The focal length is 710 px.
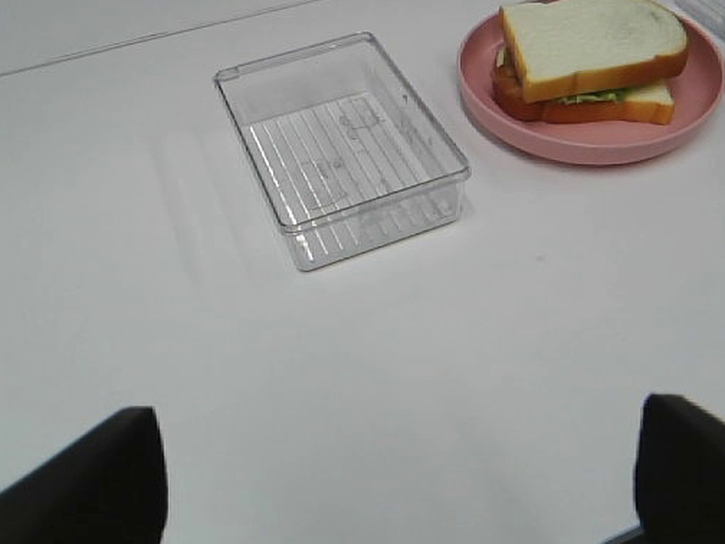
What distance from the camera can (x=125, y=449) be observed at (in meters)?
0.10

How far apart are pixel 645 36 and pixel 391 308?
0.971ft

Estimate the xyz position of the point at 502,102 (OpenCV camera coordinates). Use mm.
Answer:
(112, -135, 563)

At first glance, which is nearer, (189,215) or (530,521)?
(530,521)

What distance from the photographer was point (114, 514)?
0.10 metres

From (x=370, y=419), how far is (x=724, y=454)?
0.32 m

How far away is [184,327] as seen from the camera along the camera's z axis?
17.97 inches

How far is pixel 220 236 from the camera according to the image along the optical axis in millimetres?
508

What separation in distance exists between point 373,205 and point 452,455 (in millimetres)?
164

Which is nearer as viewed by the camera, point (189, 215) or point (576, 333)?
point (576, 333)

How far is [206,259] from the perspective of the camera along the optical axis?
49.4 centimetres

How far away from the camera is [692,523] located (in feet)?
0.33

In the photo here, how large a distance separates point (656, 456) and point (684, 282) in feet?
1.23

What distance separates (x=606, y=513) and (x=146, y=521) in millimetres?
302

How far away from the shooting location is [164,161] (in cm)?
56.5

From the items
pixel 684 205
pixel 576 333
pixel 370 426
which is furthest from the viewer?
pixel 684 205

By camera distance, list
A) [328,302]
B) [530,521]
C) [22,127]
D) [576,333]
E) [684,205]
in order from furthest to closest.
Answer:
[22,127] > [684,205] > [328,302] > [576,333] > [530,521]

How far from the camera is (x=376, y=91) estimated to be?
59.4 cm

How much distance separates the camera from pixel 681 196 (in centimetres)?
50.0

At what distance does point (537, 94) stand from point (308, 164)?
0.18 metres

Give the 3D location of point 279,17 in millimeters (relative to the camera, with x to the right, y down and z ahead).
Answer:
(-80, -247, 696)

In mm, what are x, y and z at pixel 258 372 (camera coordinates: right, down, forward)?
(-62, 60, 430)

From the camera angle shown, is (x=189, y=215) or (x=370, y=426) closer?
(x=370, y=426)
